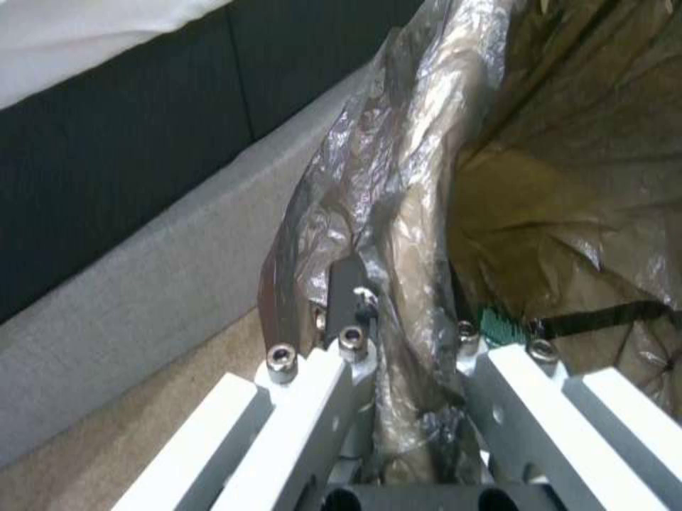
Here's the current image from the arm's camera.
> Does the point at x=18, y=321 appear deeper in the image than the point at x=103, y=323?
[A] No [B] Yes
[A]
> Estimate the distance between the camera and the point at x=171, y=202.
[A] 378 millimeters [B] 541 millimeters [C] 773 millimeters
[A]
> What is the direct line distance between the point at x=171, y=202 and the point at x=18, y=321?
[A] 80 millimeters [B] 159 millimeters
[B]
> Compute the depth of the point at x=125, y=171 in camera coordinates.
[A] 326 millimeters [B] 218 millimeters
[A]
